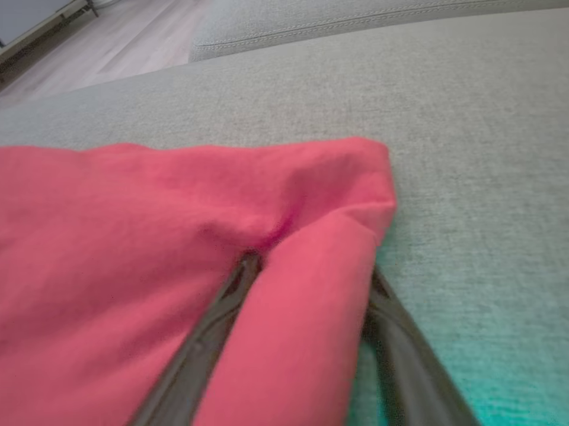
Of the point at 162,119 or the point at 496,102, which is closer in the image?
the point at 496,102

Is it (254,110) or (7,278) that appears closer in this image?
(7,278)

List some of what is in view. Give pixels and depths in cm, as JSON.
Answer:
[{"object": "red cloth", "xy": [99, 248], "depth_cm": 9.0}]

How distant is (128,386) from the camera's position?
0.234 feet

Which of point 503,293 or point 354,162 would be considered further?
point 354,162

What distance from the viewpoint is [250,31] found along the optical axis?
1.324ft

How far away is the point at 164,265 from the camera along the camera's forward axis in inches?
3.57

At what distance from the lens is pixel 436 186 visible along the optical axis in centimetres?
10.7

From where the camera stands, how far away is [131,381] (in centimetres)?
7.2

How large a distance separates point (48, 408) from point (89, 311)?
25mm

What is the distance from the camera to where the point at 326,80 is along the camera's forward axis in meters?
0.178

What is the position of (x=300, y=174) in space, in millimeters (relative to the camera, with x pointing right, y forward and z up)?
(6, 103, 13)

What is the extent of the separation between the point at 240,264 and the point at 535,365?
0.282 ft

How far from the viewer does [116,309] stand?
85mm

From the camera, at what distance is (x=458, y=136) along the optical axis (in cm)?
12.0

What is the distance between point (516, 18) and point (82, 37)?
267.9 centimetres

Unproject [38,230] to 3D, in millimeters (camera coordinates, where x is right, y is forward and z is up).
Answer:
(-81, 98, -6)

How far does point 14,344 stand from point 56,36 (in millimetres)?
3197
